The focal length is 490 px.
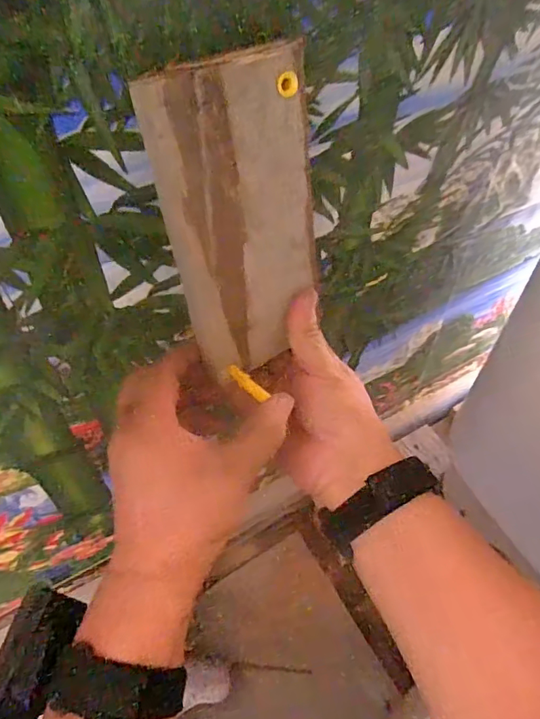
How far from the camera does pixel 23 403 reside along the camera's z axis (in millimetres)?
338

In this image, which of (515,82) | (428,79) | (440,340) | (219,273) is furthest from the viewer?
(440,340)

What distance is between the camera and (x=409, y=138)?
1.164 feet

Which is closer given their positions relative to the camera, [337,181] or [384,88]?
[384,88]

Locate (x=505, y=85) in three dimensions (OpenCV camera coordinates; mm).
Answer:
(176, -205, 369)

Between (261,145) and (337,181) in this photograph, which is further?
(337,181)

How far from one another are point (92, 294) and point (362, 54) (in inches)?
8.52

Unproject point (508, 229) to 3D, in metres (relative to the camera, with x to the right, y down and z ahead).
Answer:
(0.250, -0.136, 0.518)

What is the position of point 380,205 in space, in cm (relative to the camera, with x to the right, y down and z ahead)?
(8.7, -12.1, 39.1)

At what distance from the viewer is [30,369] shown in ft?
1.057

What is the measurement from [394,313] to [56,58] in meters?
0.383

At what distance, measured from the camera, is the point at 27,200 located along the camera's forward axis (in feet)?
0.818

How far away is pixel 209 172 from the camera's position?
252 millimetres

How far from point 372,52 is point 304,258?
4.99 inches

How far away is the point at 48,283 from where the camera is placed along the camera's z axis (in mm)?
286

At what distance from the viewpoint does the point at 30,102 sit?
0.221 metres

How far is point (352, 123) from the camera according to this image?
1.059 feet

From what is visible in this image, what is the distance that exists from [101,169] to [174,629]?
0.240 metres

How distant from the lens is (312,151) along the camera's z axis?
0.321 meters

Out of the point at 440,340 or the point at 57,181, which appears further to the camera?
the point at 440,340

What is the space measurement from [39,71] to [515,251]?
505mm

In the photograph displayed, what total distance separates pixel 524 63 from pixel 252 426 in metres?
0.333

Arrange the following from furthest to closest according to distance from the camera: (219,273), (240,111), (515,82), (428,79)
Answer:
1. (515,82)
2. (428,79)
3. (219,273)
4. (240,111)
